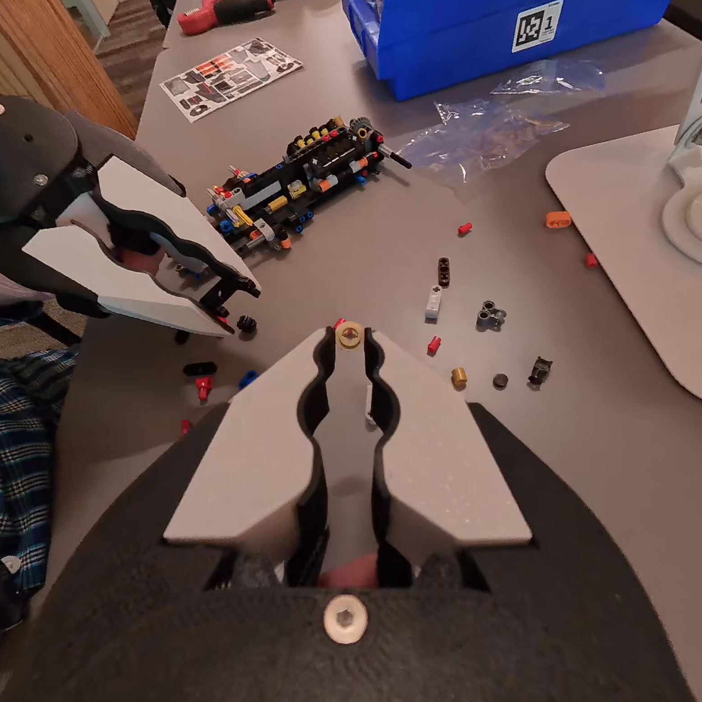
From the viewpoint of this photo, the blue bin seen at 503,3 is 13 inches away.
Seen from the camera, the sticker sheet seen at 230,75 lies further off than point 565,222 by about 10 inches.
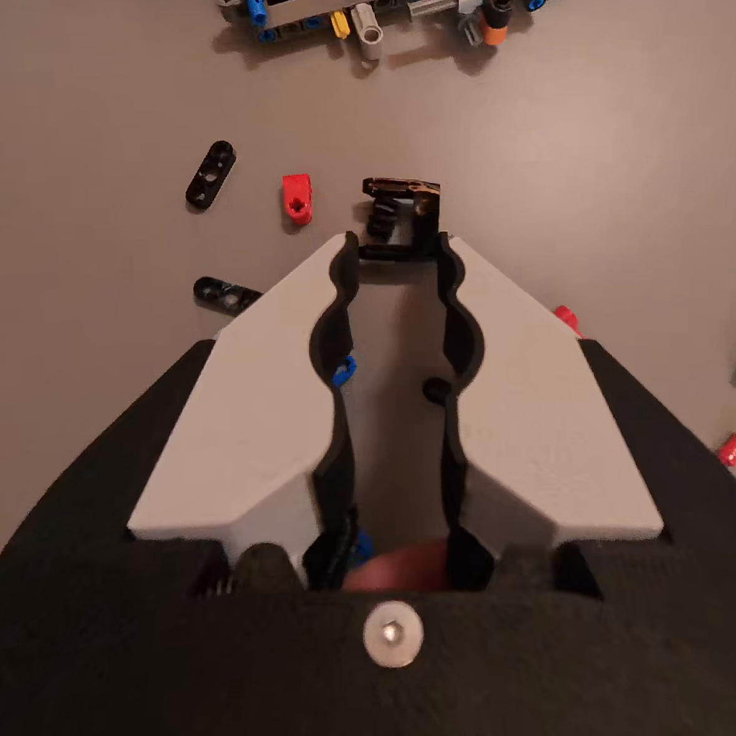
From the viewpoint of this photo, point 267,89 is 6 inches away.
Seen from the camera, point 257,152 lies further off than point 611,510 by about 4 inches.
